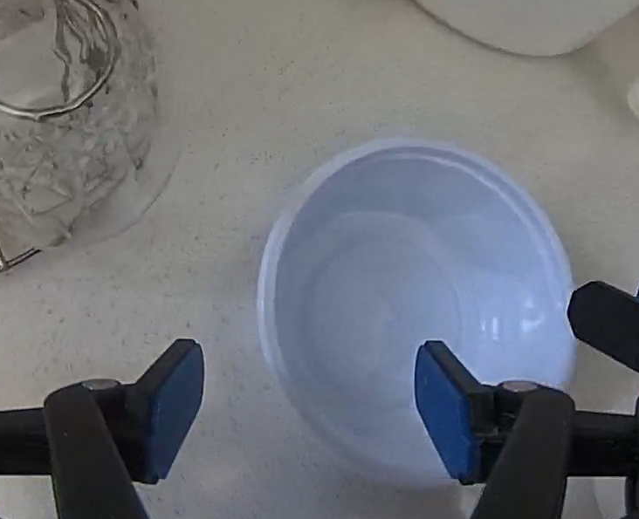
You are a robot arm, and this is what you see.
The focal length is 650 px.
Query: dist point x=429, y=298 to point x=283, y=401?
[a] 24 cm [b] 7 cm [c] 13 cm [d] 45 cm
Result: [b]
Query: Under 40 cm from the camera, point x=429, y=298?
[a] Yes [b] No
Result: [a]
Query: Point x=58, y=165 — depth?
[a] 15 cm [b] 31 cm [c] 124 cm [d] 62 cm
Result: [a]
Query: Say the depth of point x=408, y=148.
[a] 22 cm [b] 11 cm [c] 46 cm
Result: [a]
